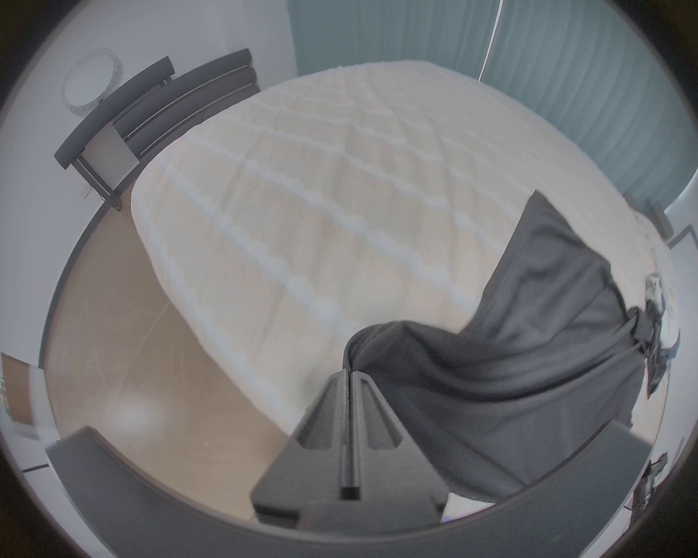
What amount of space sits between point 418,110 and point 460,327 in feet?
1.250

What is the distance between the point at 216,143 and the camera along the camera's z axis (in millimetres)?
228

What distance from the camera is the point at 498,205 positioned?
181 mm

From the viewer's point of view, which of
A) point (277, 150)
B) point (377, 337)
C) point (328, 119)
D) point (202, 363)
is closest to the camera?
point (377, 337)

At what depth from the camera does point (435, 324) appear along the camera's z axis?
13.4 cm

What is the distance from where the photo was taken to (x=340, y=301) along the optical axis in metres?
0.140

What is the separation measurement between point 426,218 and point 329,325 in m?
0.132

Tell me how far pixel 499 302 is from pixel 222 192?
0.301 meters

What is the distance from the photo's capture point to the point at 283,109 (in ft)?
0.863

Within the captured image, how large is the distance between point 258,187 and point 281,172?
3.2 centimetres

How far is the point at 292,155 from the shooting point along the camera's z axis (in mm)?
203

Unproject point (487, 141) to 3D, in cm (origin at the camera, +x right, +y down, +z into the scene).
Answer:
(25.1, -24.9, 24.3)

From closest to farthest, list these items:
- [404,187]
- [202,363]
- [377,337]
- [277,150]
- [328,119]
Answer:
[377,337] → [202,363] → [404,187] → [277,150] → [328,119]

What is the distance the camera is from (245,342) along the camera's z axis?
13.0 cm

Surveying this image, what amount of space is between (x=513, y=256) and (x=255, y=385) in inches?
10.15

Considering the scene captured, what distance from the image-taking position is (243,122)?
250 mm

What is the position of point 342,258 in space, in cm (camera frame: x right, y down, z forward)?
(-0.5, -1.7, 15.2)

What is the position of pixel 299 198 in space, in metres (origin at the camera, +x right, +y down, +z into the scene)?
(-0.049, -0.080, 0.176)

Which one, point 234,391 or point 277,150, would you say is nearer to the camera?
point 234,391

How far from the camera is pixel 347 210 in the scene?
170mm

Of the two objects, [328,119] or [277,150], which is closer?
[277,150]

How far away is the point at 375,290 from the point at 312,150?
194mm

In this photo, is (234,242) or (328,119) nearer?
(234,242)
